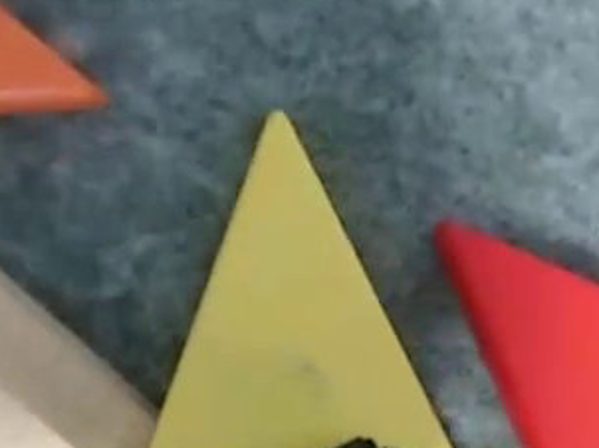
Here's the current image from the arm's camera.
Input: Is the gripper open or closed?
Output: I can't tell, because the gripper's jaws aren't clearly visible in the photo.
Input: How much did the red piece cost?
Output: The photo can't show what the red piece cost.
Input: From where this photo was taken, how far away is the point at 439,104?
Output: roughly 0.136 metres
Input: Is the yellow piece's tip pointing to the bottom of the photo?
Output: No, the yellow piece's tip points toward the top of the photo.
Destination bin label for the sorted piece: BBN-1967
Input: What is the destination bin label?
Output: BBN-1967
Input: What depth does the camera see the point at 443,286 at?
Output: roughly 0.135 metres
Input: Please compute the straight-line distance between the point at 354,133 and the yellow triangle at 280,361.
Output: roughly 0.036 metres
Input: From where this photo was taken, how far away is the yellow triangle at 280,361?
Output: roughly 0.127 metres
